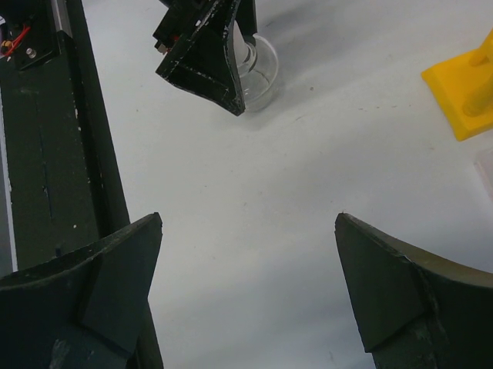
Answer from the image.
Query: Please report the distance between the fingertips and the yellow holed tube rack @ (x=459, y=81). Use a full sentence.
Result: The distance separating the yellow holed tube rack from the fingertips is 26.1 centimetres.
